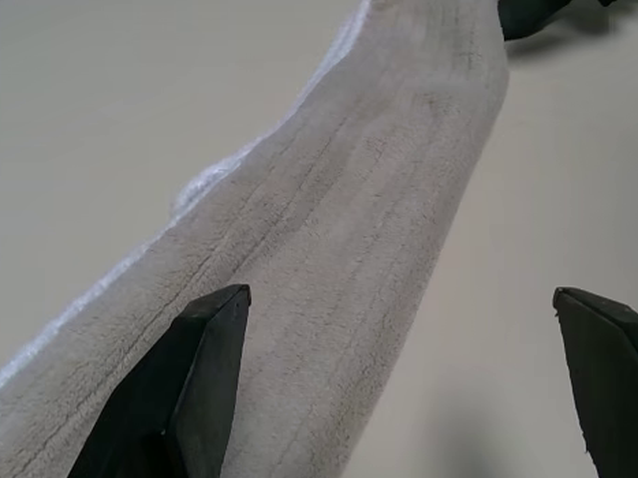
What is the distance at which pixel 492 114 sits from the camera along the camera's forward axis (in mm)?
308

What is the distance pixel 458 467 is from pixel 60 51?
0.388m

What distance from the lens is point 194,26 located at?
41.7 cm

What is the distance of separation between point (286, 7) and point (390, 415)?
0.354m

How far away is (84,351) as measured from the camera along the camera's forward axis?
0.209m

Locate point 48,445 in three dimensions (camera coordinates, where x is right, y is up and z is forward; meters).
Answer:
(-0.091, -0.070, 0.184)

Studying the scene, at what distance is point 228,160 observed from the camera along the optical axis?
0.936ft

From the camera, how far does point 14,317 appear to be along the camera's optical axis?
225 mm

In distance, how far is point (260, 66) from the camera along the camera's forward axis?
1.198ft

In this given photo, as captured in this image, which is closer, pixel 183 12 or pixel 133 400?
pixel 133 400

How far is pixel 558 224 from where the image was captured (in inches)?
9.56

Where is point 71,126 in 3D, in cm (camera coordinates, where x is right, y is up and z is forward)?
(-14.5, 6.6, 32.6)

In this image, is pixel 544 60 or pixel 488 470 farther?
pixel 544 60

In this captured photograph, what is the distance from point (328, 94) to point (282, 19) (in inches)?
5.36

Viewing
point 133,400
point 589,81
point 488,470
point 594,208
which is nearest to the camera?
point 133,400

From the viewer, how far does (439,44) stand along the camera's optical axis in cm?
35.5

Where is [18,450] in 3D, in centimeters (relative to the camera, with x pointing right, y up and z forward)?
(-10.0, -7.1, 18.4)

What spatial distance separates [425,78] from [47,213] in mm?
226

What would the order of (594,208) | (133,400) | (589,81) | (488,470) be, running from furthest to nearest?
1. (589,81)
2. (594,208)
3. (488,470)
4. (133,400)

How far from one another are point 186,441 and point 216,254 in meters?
0.155

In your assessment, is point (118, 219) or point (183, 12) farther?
point (183, 12)

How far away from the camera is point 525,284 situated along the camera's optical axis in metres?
0.219

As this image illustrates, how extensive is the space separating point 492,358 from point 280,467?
0.086m
